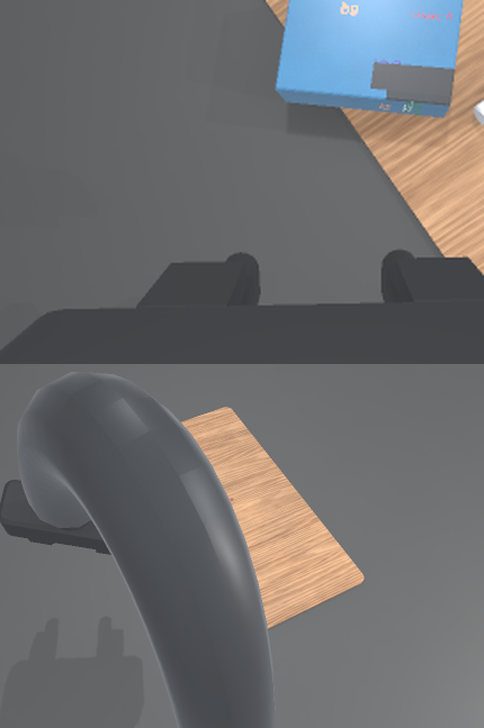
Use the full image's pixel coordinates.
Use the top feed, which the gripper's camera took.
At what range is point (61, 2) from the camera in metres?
0.301

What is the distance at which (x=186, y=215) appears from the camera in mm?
255

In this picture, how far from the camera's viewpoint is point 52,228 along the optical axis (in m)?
0.286

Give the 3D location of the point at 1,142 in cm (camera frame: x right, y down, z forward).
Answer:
(-15.3, -2.6, 30.6)

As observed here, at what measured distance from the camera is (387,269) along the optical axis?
130 mm

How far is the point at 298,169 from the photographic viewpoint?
23.3cm

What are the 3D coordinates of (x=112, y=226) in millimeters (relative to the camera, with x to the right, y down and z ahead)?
(-76, 27, 271)

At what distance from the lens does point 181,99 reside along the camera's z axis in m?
0.263

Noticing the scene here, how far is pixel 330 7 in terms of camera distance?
207mm

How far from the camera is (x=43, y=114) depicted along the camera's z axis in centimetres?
29.7

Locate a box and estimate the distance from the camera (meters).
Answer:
(371, 41), 0.198 meters
